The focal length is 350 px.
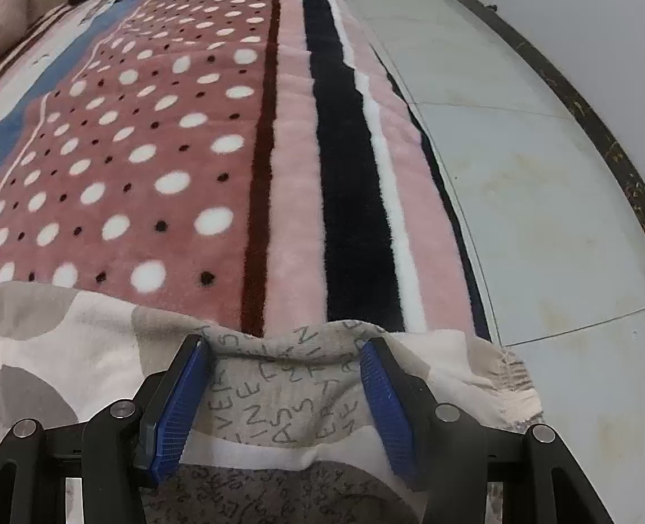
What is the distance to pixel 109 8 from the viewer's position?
46.7 centimetres

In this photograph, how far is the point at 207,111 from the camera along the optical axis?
0.722ft

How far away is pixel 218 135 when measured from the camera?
0.206 metres

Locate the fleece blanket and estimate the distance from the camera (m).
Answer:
(177, 126), 0.214 m

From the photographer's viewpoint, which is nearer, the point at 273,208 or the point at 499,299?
the point at 273,208

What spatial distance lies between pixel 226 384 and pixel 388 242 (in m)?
0.104

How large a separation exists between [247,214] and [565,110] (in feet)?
5.243

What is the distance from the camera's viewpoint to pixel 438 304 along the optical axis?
0.522 feet

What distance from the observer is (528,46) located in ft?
4.171

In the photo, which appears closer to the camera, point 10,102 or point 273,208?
point 273,208

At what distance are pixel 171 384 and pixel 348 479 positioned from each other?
69 mm

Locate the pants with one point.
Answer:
(8,379)

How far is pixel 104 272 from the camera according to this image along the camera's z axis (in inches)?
6.14

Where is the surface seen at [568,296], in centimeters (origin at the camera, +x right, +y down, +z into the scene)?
(64.2, 9.0, 73.1)

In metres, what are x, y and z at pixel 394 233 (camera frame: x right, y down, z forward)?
(0.038, -0.015, 0.177)

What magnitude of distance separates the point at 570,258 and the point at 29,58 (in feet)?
4.470

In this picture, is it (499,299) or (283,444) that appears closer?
(283,444)

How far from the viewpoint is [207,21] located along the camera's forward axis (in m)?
0.327

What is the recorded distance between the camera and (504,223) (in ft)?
2.756
